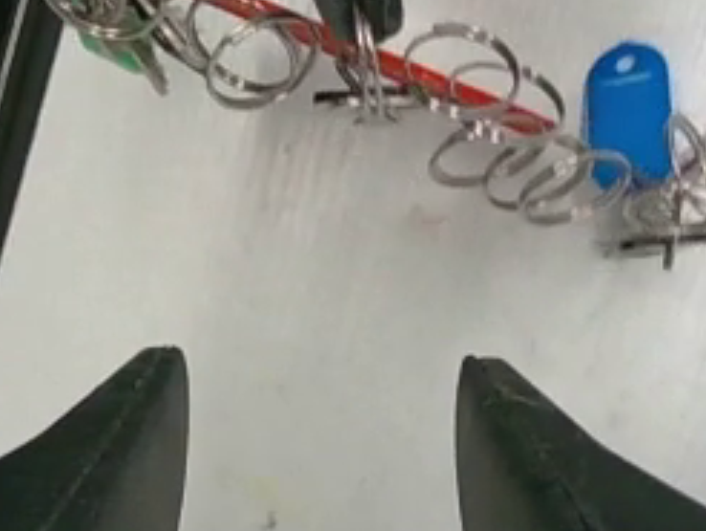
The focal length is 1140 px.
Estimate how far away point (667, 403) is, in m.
0.316
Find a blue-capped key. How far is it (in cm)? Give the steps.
Location: (624, 87)
Endpoints: (587, 108), (670, 111)
Apparent size = √((670 − 587)² + (111 − 108)²) = 83 px
Actual size ≈ 2.2 cm
Depth = focal length × actual size ÷ apparent size = 1140 × 2.2 ÷ 83 = 30.2 cm
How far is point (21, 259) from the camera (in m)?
0.356
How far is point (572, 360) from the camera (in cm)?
32.1
